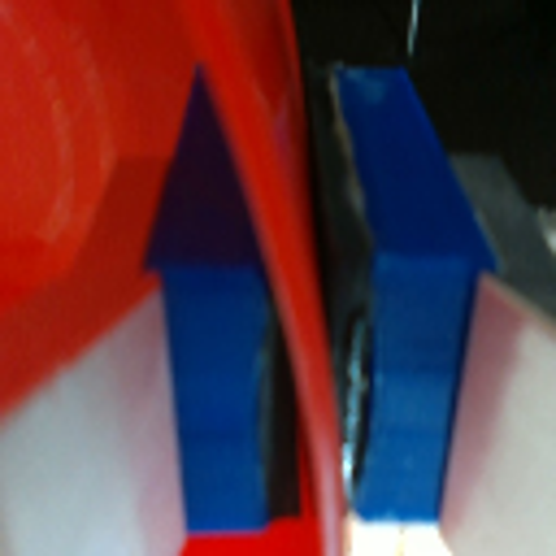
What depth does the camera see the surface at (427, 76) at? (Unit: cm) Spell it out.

twenty-four centimetres

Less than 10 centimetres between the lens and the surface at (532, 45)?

no

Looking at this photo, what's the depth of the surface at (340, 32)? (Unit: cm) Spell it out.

twenty-six centimetres

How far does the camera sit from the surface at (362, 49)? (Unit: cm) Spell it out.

twenty-five centimetres

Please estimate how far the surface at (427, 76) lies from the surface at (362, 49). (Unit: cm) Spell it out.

three centimetres

